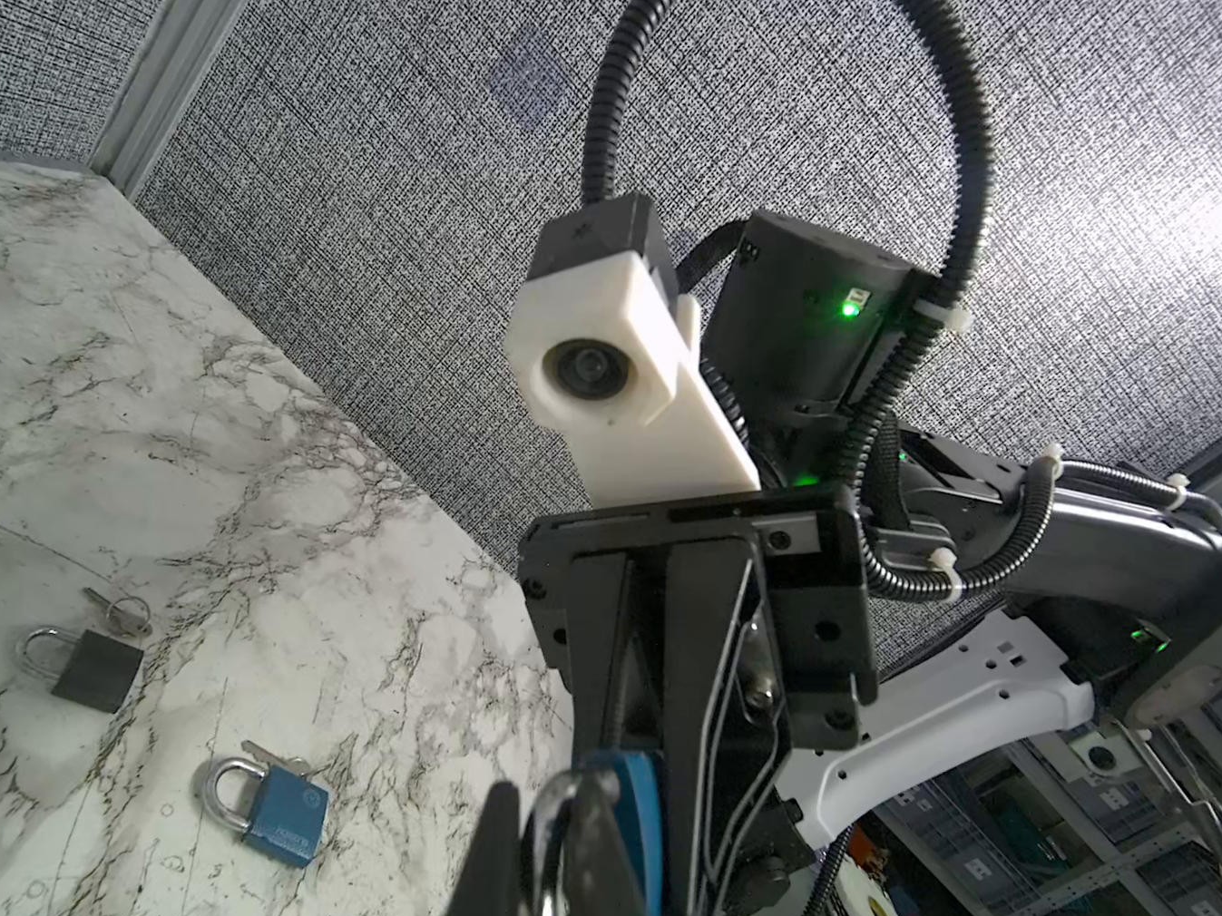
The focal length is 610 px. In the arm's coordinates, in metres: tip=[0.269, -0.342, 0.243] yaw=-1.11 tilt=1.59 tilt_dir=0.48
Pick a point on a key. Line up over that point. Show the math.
Key: pixel (267, 756)
Where the gripper would land: (533, 822)
Error right in the picture ≈ 0.022 m (measured parallel to the ground, though from here the point appears left of the landing spot)
Error up in the picture ≈ 0.177 m
Picture right, in the arm's axes = (cos(yaw), sin(yaw)) = (cos(-1.11), sin(-1.11)) = (0.445, -0.896)
Picture up, in the arm's axes = (-sin(yaw), cos(yaw)) = (0.896, 0.445)
Move = error right × picture right + error up × picture up = 0.022 × (0.445, -0.896) + 0.177 × (0.896, 0.445) = (0.168, 0.059) m
Target = tip + move = (0.269, -0.342) + (0.168, 0.059) = (0.437, -0.283) m
Distance to move = √(0.168² + 0.059²) = 0.178 m
Lined up before the move (within 0.02 m)? 0.178 ≥ 0.02, so no
